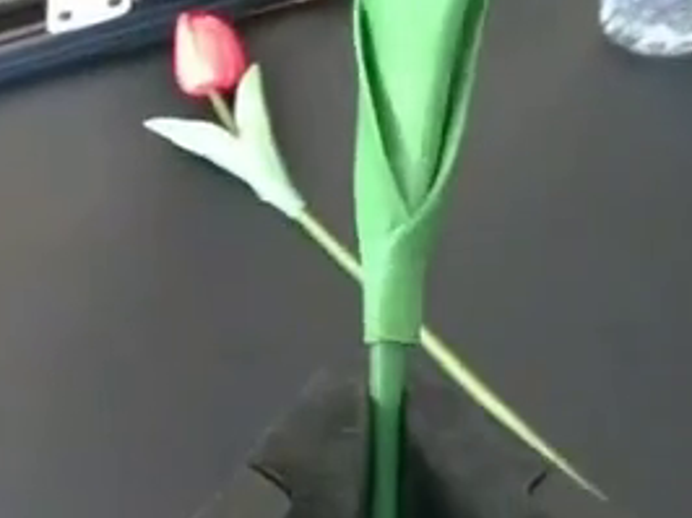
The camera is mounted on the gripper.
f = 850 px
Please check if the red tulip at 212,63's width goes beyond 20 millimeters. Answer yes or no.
Yes
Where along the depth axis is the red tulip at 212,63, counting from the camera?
16.9 inches or so.
